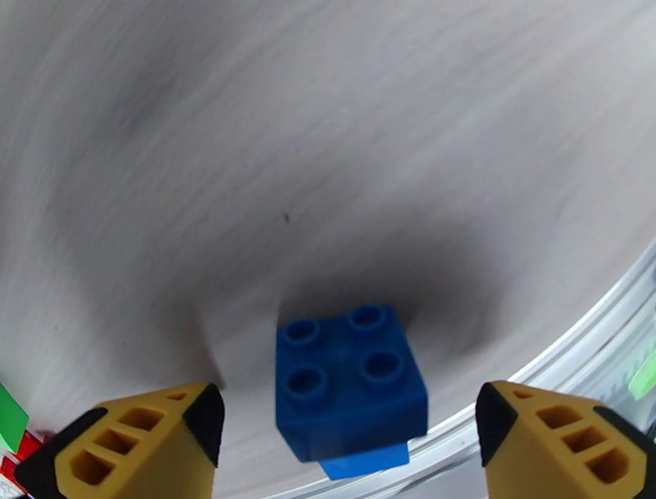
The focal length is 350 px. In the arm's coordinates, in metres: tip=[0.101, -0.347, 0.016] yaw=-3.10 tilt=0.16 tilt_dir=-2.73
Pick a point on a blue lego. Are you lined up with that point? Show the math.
Blue lego: at (351, 385)
Where the gripper would land: (341, 384)
Gap right in the picture ≈ -0.002 m
Gap up in the picture ≈ 0.029 m
Picture right, in the arm's axes = (cos(yaw), sin(yaw)) = (cos(-3.10), sin(-3.10)) = (-0.999, -0.042)
Picture up, in the arm's axes = (-sin(yaw), cos(yaw)) = (0.042, -0.999)
Move = gap right · picture right + gap up · picture up = -0.002 · (-0.999, -0.042) + 0.029 · (0.042, -0.999) = (0.003, -0.029) m
New position = tip + move = (0.101, -0.347) + (0.003, -0.029) = (0.104, -0.376) m
Distance to move = √(0.003² + (-0.029)²) = 0.029 m
Lined up (within 0.02 m)? 0.029 ≥ 0.02, so no
